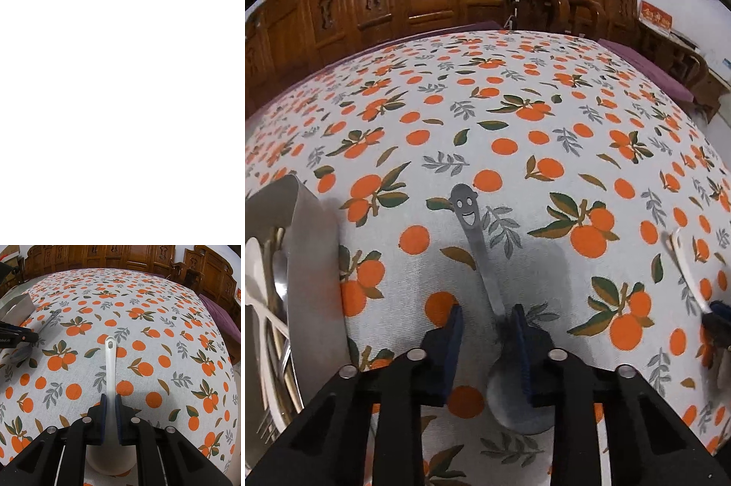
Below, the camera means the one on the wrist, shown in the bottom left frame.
Point (164, 399) lies at roughly 0.133 m from the camera.
The camera sees the white plastic spoon at (110, 363) at a depth of 0.148 m.
In this image, the depth of point (73, 308) is roughly 0.220 m.
In this image, the depth of point (164, 427) is roughly 0.115 m.
Between point (102, 465) and point (176, 318), the one closer to the camera is point (102, 465).
